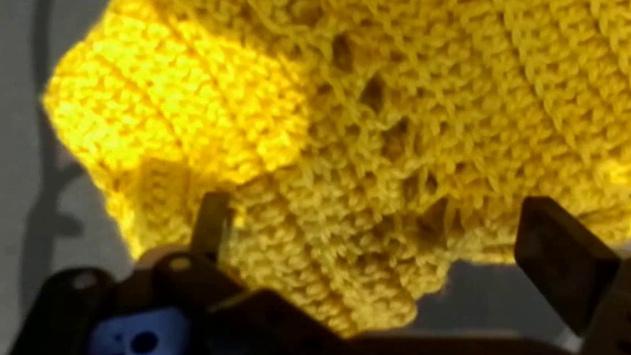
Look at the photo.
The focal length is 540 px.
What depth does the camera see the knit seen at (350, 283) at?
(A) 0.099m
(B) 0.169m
(B)
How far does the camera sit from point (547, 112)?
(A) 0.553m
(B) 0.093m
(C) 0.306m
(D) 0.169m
(D)
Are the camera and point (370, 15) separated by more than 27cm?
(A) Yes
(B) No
(B)
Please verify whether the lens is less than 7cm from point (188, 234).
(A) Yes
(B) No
(B)
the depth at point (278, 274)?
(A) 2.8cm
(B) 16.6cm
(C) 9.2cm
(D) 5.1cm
(B)
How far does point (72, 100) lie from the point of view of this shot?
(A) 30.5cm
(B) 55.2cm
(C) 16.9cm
(C)
